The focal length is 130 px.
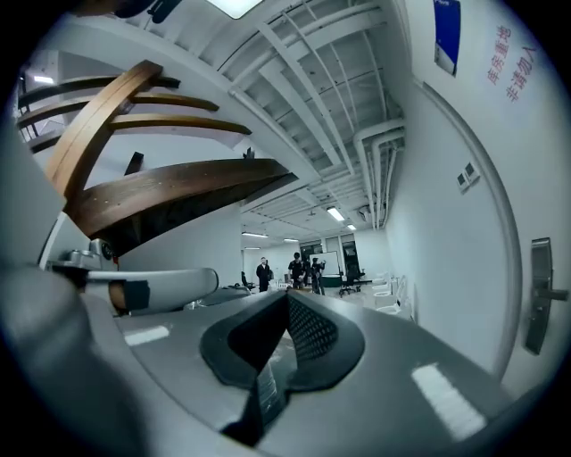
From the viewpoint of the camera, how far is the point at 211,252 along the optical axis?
5.692 feet

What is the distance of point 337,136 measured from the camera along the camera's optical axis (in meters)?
1.016

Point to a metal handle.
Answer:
(541,294)

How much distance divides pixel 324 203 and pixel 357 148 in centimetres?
169.6

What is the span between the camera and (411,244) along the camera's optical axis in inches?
59.10

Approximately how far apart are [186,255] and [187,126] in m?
1.481

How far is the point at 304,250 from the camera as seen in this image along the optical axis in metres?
4.280

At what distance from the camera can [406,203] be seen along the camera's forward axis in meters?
1.444

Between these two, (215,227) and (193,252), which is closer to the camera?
(193,252)

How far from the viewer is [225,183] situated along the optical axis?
2.562 ft

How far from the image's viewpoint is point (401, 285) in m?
1.765

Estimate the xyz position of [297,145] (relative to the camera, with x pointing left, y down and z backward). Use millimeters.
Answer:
(-91, -888, -1363)

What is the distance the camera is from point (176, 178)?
20.81 inches

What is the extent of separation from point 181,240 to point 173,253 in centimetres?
19.6

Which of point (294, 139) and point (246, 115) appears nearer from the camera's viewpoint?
point (246, 115)

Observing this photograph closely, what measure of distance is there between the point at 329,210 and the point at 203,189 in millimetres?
2376

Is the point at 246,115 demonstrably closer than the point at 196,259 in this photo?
Yes

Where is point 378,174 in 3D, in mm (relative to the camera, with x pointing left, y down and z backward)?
(-1141, -655, -1470)
